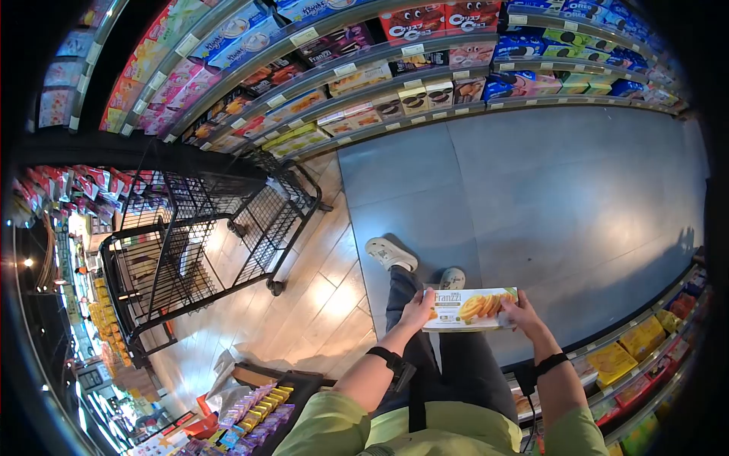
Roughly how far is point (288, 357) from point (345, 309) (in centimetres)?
72.6

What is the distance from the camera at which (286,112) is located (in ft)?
2.68

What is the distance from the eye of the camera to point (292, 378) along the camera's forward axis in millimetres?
1321

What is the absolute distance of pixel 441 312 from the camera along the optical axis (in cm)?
49.1

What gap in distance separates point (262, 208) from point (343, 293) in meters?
0.67

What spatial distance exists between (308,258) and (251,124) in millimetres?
855

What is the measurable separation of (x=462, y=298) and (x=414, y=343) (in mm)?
190

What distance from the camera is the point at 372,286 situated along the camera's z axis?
126.1cm

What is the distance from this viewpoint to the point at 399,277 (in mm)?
1008

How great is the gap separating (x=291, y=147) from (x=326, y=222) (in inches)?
18.53

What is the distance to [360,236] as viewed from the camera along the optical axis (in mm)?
1292

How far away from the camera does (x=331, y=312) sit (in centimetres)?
139.0

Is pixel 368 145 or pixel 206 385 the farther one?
pixel 206 385

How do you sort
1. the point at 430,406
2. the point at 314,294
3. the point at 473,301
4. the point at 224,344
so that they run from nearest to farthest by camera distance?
the point at 430,406 < the point at 473,301 < the point at 314,294 < the point at 224,344

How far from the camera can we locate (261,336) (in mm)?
1601

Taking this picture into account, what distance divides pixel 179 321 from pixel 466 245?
3.36 meters

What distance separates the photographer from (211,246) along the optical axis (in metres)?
1.78

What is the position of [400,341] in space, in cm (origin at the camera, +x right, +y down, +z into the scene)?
(6.8, 22.1, 43.2)

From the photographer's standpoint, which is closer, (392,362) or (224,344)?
(392,362)

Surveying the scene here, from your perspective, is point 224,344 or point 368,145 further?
point 224,344

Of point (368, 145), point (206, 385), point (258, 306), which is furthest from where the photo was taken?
point (206, 385)

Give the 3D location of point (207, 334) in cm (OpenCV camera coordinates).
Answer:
(-174.6, 113.0, 194.1)

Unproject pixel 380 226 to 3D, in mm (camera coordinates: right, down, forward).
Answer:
(78, -28, 1239)
